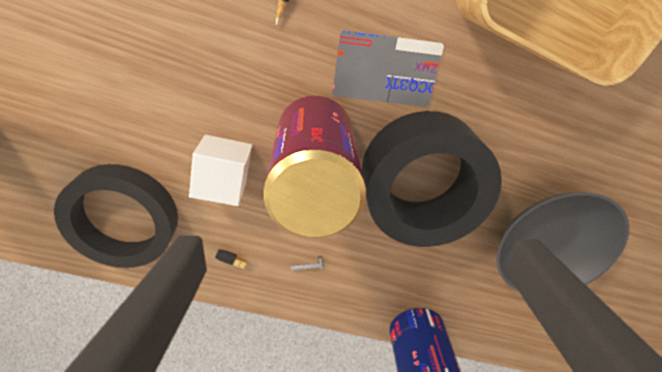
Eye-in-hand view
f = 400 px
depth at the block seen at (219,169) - 330 mm.
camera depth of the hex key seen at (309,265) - 434 mm.
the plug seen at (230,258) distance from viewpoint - 418 mm.
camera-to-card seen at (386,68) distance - 336 mm.
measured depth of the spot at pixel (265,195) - 255 mm.
